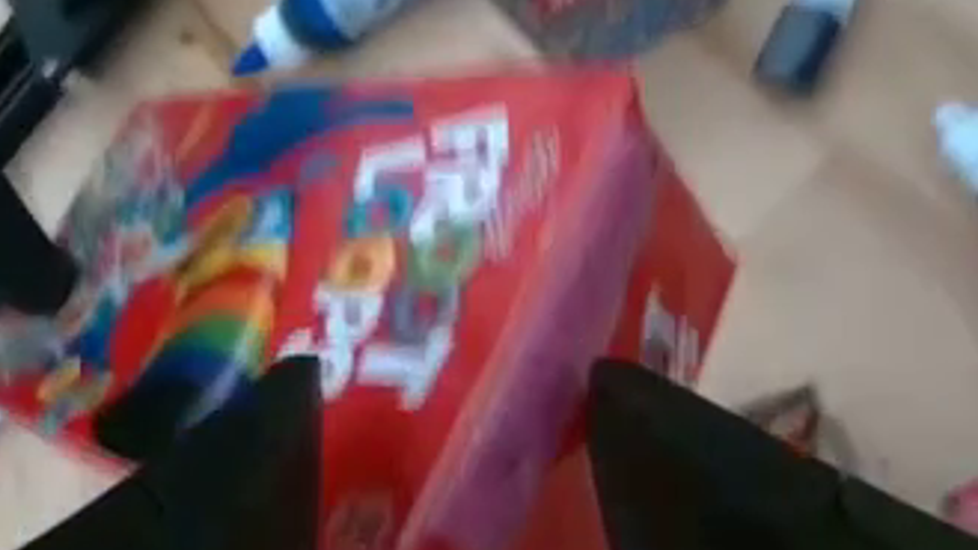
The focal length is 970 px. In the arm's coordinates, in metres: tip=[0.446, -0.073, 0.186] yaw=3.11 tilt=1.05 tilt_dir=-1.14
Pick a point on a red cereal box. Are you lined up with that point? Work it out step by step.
Red cereal box: pixel (441, 233)
Where the gripper would land, going straight down: (462, 408)
Error right in the picture ≈ -0.002 m
Error up in the picture ≈ 0.024 m
Picture right, in the arm's axes = (cos(yaw), sin(yaw)) = (cos(3.11), sin(3.11)) = (-1.000, 0.032)
Picture up, in the arm's axes = (-sin(yaw), cos(yaw)) = (-0.032, -1.000)
Move = error right * picture right + error up * picture up = -0.002 * (-1.000, 0.032) + 0.024 * (-0.032, -1.000) = (0.001, -0.024) m
Goal = tip + move = (0.446, -0.073) + (0.001, -0.024) = (0.447, -0.097) m
Length of the move = sqrt(0.001^2 + (-0.024)^2) = 0.024 m
Lined up (within 0.02 m)? 0.024 >= 0.02, so no
